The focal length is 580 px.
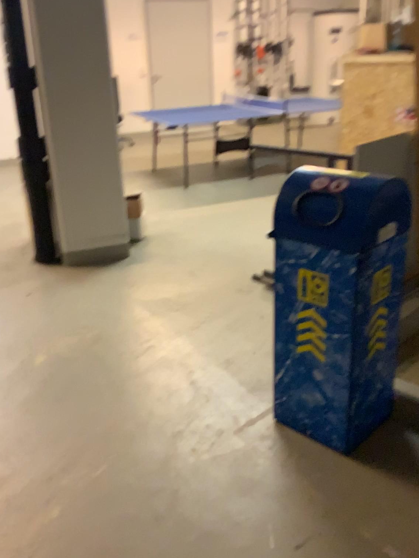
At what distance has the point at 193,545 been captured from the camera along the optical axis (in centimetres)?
194

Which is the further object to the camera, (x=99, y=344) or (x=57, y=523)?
(x=99, y=344)

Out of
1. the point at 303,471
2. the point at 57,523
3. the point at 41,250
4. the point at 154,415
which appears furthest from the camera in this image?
the point at 41,250

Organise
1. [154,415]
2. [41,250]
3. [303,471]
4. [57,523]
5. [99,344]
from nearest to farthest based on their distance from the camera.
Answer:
[57,523] < [303,471] < [154,415] < [99,344] < [41,250]

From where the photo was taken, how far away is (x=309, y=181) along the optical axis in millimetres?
2141

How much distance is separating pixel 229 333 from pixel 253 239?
1.73 m

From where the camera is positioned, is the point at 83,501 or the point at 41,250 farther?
the point at 41,250

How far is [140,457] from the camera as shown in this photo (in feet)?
7.74

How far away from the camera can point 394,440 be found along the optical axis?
2.41 meters

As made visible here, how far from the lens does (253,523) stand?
2.02m

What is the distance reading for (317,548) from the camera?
75.1 inches

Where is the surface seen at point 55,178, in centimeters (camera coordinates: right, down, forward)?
(-110, -72, 410)

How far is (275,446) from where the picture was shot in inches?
94.1

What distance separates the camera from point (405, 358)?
119 inches

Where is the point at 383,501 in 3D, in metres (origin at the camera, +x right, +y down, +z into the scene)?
(0.62, 0.79, 2.09)

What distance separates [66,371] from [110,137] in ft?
6.32

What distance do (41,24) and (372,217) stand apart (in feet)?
9.12

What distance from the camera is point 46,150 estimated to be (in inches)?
159

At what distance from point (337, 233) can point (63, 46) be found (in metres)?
2.71

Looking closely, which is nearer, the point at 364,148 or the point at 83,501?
the point at 83,501

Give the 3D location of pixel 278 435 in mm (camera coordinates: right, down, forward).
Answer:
(293, 659, 2459)

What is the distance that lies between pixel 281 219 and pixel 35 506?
1.39 metres

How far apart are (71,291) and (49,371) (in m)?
1.06
